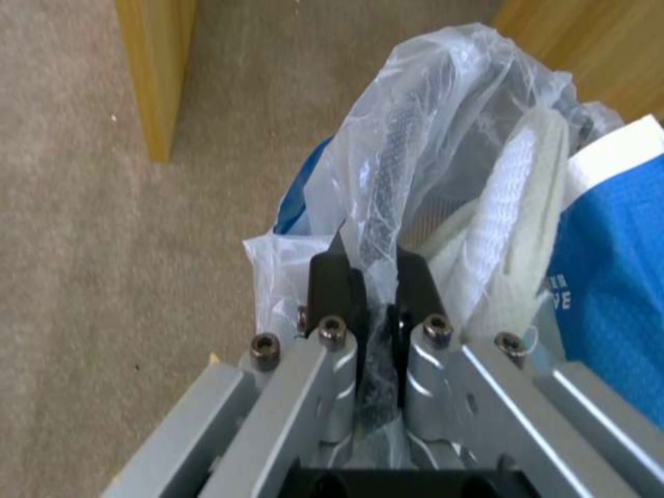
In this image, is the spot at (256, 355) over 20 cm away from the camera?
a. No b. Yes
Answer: a.
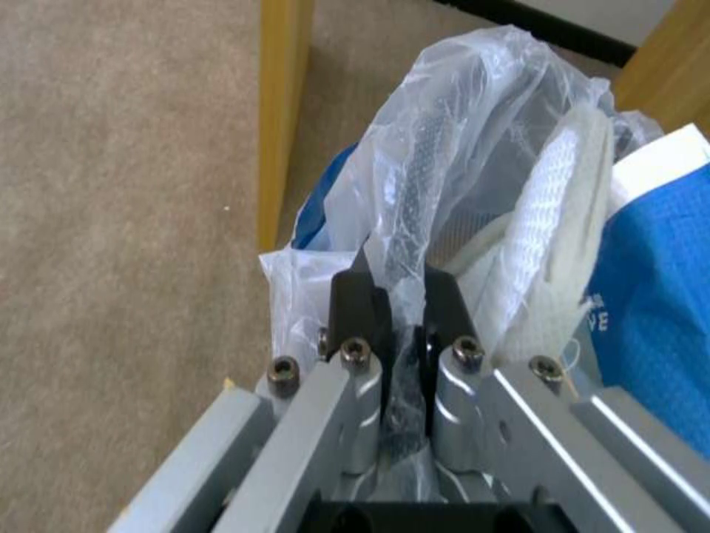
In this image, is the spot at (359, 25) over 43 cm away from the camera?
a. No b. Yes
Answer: b.
